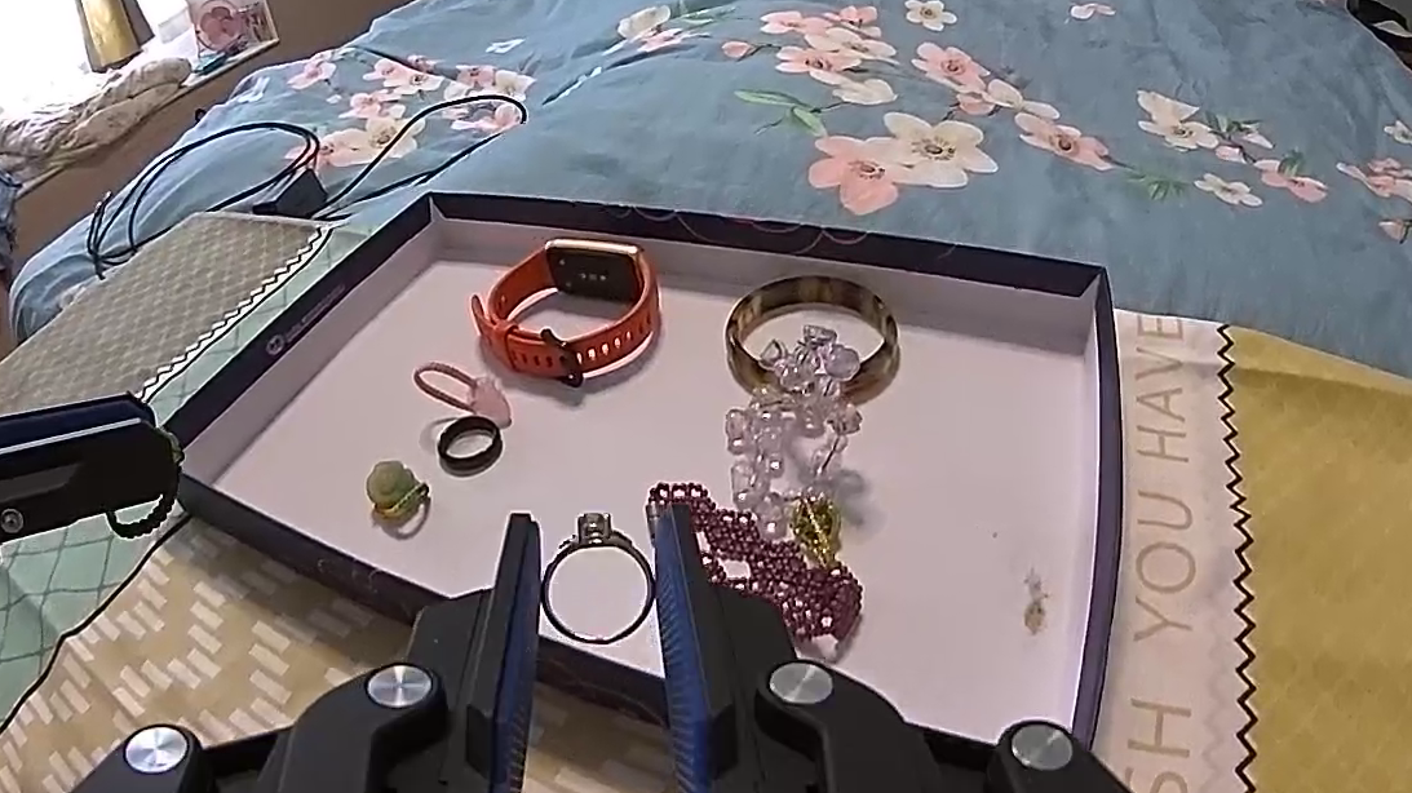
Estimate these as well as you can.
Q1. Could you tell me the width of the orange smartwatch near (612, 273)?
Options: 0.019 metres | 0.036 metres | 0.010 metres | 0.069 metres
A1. 0.069 metres

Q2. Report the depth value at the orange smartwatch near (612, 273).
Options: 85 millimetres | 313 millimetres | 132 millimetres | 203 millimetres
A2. 313 millimetres

